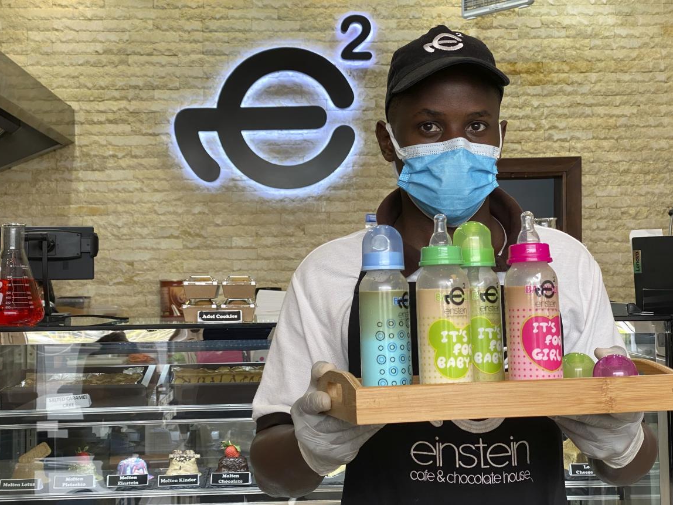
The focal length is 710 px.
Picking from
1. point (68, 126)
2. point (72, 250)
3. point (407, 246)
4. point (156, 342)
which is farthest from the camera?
point (68, 126)

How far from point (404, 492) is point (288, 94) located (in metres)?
4.55

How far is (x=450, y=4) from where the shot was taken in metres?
5.43

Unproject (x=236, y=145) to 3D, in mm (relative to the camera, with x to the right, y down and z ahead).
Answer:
(-751, -806, 5370)

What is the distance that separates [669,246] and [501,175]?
2.79 meters

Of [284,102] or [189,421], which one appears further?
[284,102]

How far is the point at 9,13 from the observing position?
5379 mm

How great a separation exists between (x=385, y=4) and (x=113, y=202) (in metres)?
2.54

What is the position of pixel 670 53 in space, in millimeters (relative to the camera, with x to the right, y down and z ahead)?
(2546, -1515, 5437)

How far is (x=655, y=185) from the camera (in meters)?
5.40

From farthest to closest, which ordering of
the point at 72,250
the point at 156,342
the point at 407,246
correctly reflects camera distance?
the point at 72,250 → the point at 156,342 → the point at 407,246

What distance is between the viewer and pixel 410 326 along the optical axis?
104 cm

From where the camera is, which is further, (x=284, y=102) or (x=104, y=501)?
(x=284, y=102)

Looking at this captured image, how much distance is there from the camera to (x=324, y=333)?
121 centimetres

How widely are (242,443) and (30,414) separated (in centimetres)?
67

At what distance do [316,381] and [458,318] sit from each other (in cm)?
22

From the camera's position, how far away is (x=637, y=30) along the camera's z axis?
545 cm

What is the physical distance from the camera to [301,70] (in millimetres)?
5392

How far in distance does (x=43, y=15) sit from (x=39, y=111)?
122 cm

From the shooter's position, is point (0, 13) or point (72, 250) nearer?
point (72, 250)

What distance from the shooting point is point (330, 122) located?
17.8ft

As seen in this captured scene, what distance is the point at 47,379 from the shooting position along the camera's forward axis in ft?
7.23

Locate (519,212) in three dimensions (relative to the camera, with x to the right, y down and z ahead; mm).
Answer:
(325, -72, 1269)
